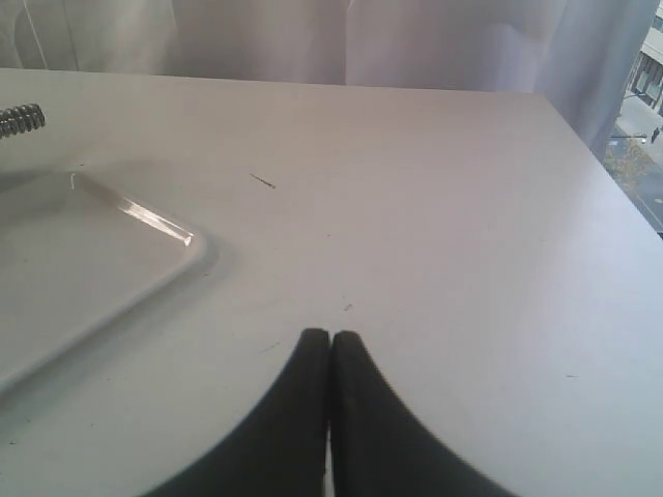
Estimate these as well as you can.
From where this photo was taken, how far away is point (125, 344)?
13.6 inches

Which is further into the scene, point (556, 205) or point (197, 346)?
point (556, 205)

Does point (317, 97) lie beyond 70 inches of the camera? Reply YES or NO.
NO

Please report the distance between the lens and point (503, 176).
21.1 inches

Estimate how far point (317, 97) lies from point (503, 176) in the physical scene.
11.8 inches

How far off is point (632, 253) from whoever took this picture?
16.9 inches

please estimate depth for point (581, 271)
16.1 inches

